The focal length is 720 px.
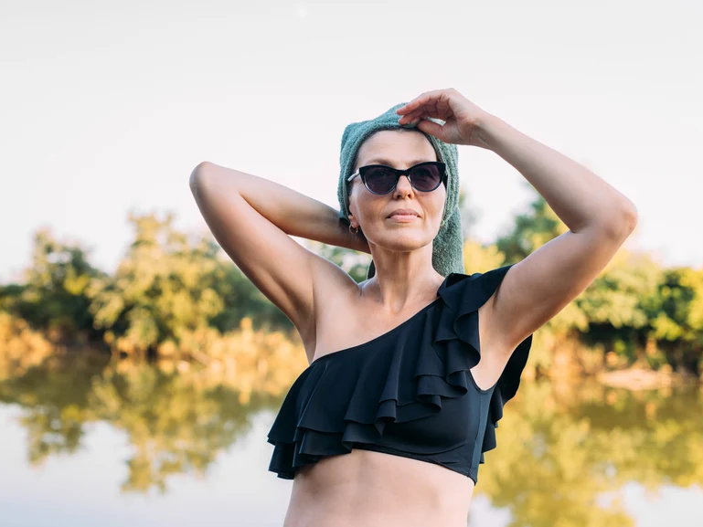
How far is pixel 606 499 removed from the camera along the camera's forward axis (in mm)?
8190

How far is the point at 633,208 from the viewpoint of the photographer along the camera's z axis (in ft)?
4.25

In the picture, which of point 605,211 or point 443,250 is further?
point 443,250

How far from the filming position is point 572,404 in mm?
14650

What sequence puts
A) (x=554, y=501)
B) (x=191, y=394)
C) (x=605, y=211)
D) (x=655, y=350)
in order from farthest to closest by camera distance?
(x=655, y=350), (x=191, y=394), (x=554, y=501), (x=605, y=211)

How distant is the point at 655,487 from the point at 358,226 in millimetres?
8454

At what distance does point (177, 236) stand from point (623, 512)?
59.5 ft

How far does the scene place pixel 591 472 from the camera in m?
9.33

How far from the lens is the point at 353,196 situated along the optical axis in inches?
61.4

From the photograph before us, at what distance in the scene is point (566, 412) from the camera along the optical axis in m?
13.5

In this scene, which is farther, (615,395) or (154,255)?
(154,255)

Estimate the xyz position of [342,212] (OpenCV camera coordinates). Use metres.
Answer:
(-0.02, -0.12, 1.65)

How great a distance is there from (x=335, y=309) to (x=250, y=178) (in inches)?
14.0

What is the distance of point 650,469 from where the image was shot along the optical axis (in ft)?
31.3

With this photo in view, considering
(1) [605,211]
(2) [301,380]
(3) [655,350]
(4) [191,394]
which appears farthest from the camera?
(3) [655,350]

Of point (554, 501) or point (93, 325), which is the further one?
point (93, 325)

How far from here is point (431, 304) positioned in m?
1.56

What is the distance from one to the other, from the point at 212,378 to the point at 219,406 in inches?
193

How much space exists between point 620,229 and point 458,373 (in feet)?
1.33

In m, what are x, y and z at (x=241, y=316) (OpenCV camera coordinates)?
(-3.75, 1.81, 24.45)

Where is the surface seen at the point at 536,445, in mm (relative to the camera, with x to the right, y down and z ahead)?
(2764, 2723, 10744)

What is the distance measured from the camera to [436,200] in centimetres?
151

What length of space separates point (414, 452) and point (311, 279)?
48cm
